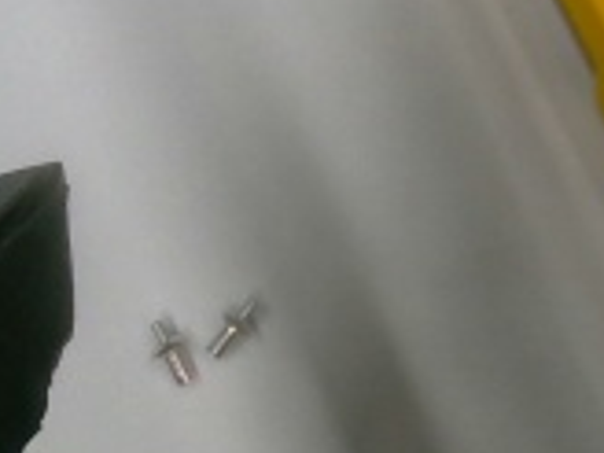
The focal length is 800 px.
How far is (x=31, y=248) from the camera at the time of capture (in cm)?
8.4

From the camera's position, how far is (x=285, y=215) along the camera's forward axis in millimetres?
208

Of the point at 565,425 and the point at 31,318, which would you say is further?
the point at 565,425

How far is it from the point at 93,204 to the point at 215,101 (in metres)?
0.041

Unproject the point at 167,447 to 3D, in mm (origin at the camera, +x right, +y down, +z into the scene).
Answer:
(-33, 54, 199)

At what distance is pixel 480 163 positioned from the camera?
21.4 centimetres

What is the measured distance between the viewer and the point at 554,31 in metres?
0.220

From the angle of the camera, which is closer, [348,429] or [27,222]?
[27,222]

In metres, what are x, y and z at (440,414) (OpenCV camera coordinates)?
(0.035, 0.047, 0.206)

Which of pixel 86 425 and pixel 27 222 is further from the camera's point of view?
pixel 86 425

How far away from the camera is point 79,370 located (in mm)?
200

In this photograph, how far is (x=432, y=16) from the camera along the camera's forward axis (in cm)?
21.7

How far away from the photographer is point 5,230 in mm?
80

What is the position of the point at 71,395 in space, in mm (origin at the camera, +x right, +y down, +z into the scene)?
(-56, 41, 199)

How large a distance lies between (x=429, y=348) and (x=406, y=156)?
50 millimetres

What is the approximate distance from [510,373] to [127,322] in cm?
9.8

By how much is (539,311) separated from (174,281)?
0.310 ft

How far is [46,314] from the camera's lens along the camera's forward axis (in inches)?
3.48

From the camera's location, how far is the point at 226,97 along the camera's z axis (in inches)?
8.27

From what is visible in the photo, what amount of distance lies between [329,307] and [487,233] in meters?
0.046
